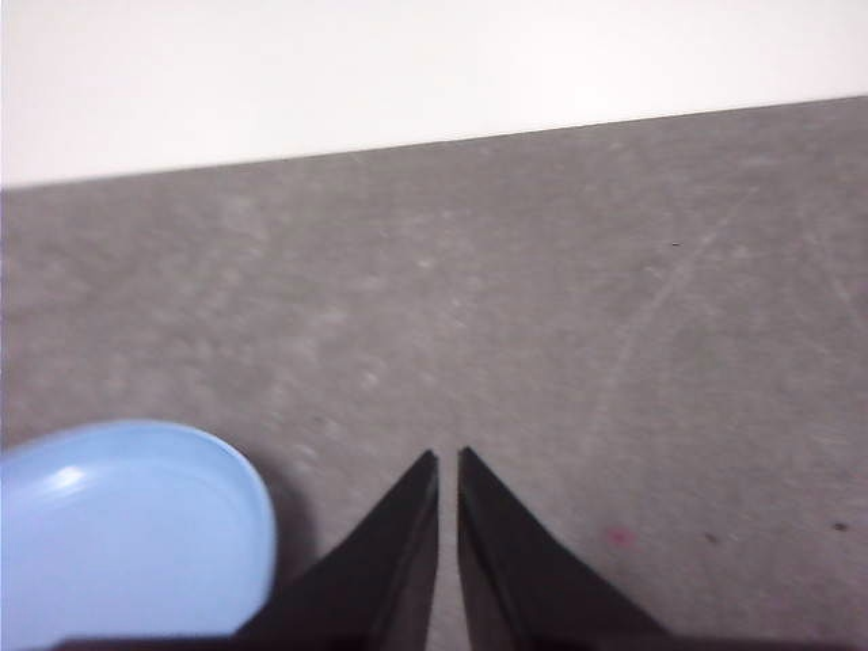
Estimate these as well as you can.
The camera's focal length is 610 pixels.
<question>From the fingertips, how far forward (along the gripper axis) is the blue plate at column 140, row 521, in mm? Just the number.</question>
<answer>141</answer>
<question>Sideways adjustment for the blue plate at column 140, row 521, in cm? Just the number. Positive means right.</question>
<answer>-14.9</answer>
